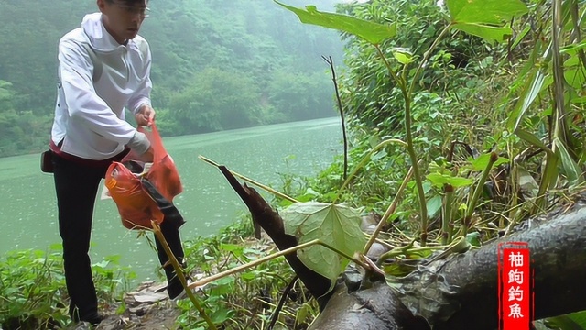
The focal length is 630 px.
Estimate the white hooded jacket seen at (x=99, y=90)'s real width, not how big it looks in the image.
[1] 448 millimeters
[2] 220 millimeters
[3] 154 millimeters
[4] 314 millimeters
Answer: [1]
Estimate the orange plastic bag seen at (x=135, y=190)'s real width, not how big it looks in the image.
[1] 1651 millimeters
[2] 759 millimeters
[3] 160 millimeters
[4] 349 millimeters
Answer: [4]
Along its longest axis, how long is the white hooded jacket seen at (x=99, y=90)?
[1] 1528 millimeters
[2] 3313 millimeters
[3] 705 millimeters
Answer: [3]
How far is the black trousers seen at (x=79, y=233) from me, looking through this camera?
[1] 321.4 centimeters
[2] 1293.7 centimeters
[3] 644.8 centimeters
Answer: [1]
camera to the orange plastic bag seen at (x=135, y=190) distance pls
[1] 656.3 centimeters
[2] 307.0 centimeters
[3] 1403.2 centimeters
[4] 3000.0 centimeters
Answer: [2]
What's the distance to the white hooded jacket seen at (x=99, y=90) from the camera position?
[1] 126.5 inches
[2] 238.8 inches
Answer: [1]
